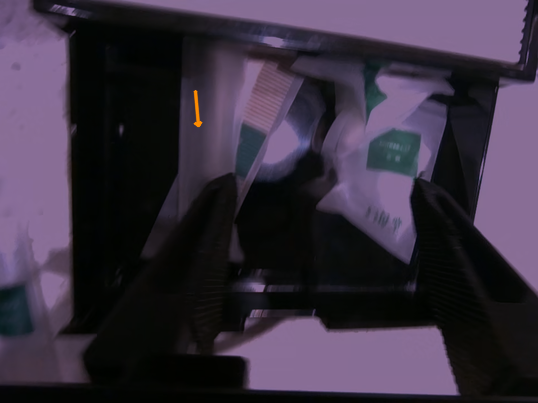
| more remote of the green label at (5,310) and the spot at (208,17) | green label at (5,310) |
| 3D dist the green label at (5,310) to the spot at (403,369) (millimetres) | 257 |
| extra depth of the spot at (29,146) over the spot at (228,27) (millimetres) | 53 |
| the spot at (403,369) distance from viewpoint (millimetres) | 255 |
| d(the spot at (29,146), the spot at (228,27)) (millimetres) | 130 |
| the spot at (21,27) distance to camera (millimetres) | 195 |
